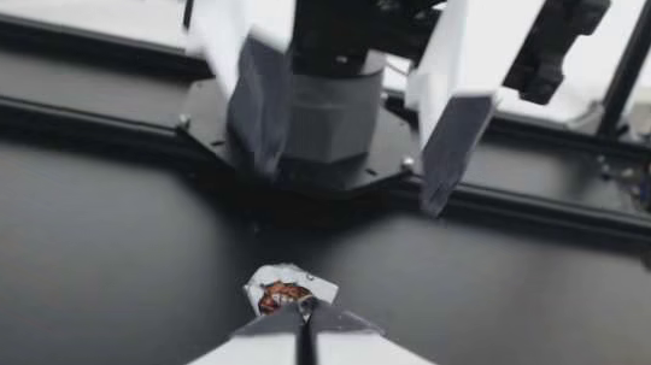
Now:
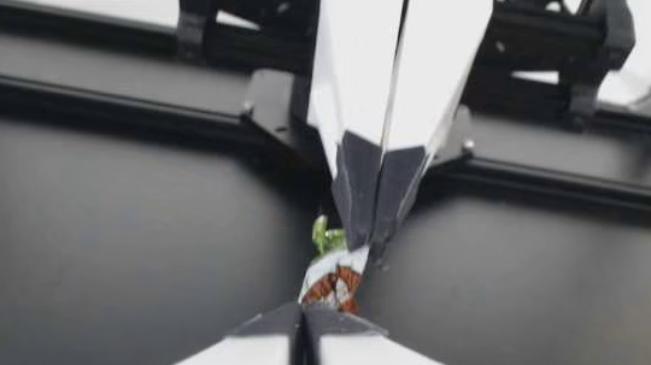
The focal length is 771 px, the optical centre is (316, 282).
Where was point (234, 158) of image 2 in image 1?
[171, 173]
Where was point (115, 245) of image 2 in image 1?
[40, 264]
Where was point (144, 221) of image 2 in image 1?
[72, 238]
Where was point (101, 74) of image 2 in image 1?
[32, 82]
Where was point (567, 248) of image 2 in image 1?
[506, 268]
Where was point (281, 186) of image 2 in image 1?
[218, 202]
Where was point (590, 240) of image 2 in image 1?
[529, 259]
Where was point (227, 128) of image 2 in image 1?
[162, 141]
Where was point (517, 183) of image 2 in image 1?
[458, 201]
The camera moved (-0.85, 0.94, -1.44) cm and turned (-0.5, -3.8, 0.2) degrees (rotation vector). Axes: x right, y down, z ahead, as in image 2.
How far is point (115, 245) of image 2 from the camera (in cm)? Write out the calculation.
In image 1: (40, 264)
Lens distortion: small
Corrected for the turn = (40, 264) rotated by (0.5, 3.8, -0.2) degrees = (96, 259)
Disparity in x = 96 - 115 = -19 px
Pixels from centre = 96 - 316 = -220 px
Depth = (focal length × move right - pixels from centre × move ahead) / disparity = (771 × (-0.85) - (-220) × (-1.44)) / (-19) = (-655.35 - 316.8) / (-19) = -972.15 / (-19) = 51.2 cm
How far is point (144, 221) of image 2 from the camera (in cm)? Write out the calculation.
In image 1: (72, 238)
Lens distortion: small
Corrected for the turn = (72, 238) rotated by (0.5, 3.8, -0.2) degrees = (127, 233)
Disparity in x = 127 - 144 = -17 px
Pixels from centre = 127 - 316 = -189 px
Depth = (focal length × move right - pixels from centre × move ahead) / disparity = (771 × (-0.85) - (-189) × (-1.44)) / (-17) = (-655.35 - 272.16) / (-17) = -927.51 / (-17) = 54.6 cm
